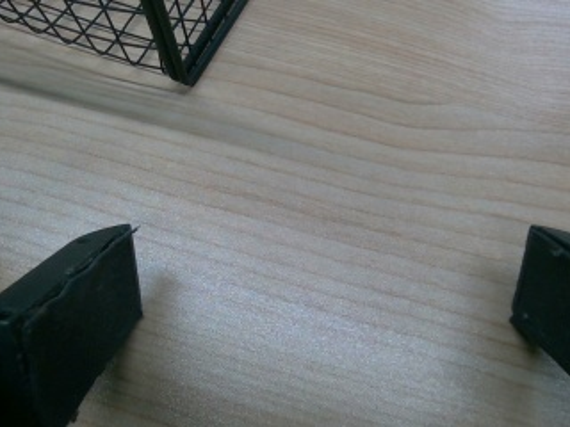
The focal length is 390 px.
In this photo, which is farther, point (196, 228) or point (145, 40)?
point (145, 40)

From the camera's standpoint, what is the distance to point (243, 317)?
0.096m

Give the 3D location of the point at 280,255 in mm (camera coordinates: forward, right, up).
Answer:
(103, -1, -11)

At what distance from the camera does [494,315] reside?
9.4cm

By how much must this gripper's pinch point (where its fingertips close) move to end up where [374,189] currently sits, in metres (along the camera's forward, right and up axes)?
(-0.001, 0.015, 0.015)

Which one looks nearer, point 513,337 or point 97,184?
point 513,337

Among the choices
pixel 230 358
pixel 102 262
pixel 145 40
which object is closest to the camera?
pixel 102 262

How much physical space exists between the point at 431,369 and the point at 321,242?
4.0cm

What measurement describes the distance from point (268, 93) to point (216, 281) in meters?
0.065

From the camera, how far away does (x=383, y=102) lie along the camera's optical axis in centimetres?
12.5

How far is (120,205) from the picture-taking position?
0.363 ft

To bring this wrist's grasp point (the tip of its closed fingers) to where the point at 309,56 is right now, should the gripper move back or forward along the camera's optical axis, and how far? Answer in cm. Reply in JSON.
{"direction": "forward", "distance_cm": 2.3}

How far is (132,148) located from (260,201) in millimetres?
44

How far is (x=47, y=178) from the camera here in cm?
11.5

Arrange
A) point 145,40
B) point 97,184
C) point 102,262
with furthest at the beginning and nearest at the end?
point 145,40, point 97,184, point 102,262

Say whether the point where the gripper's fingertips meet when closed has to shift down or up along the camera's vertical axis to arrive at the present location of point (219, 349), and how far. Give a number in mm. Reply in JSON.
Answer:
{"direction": "down", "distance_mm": 24}

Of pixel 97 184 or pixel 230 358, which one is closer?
pixel 230 358

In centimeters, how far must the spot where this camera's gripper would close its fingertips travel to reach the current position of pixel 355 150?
3.0

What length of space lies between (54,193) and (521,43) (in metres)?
0.163

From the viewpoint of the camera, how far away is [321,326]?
94 millimetres

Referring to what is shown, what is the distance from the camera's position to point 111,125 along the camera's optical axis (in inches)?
4.85

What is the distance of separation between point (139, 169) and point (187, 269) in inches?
1.41

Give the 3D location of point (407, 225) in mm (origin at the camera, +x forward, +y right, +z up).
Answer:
(106, 34, -3)

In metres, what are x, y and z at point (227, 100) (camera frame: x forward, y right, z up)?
(0.127, -0.019, 0.037)

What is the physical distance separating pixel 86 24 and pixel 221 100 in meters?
0.066

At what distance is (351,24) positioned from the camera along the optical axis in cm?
14.2

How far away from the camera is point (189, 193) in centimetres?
11.2
